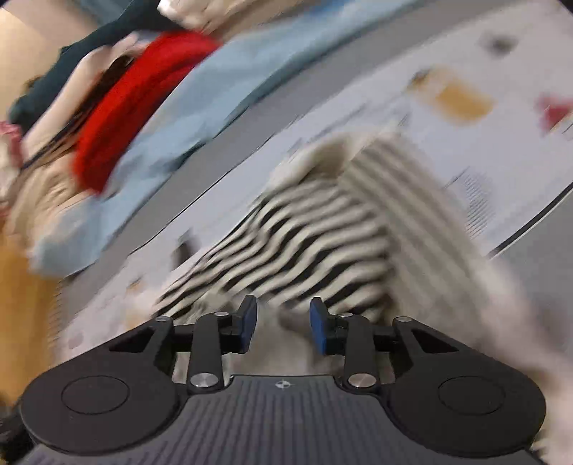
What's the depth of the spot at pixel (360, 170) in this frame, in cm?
22.9 centimetres

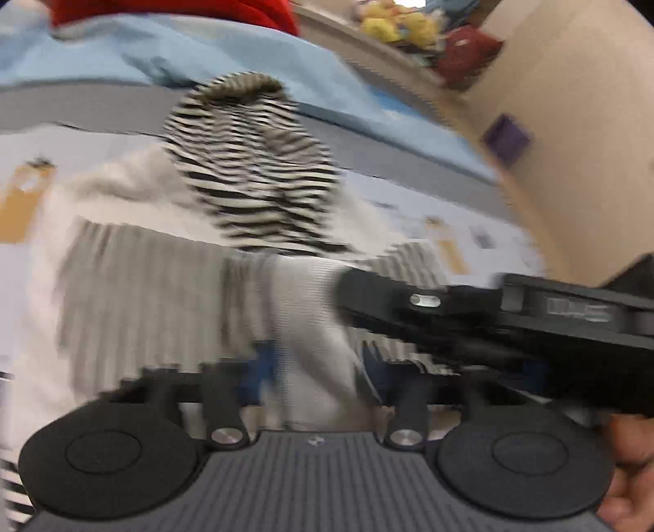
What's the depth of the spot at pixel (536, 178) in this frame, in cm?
108.3 centimetres

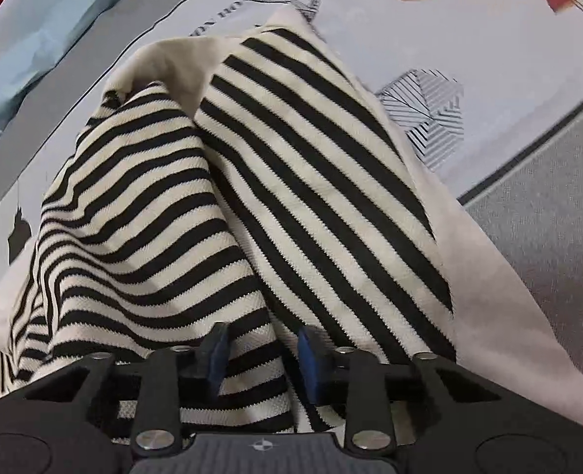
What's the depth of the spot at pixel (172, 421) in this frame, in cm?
6.0 centimetres

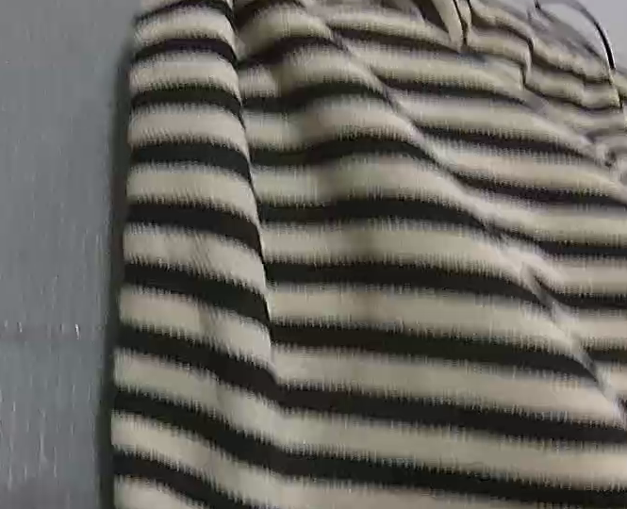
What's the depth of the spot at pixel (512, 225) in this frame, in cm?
22.0 centimetres

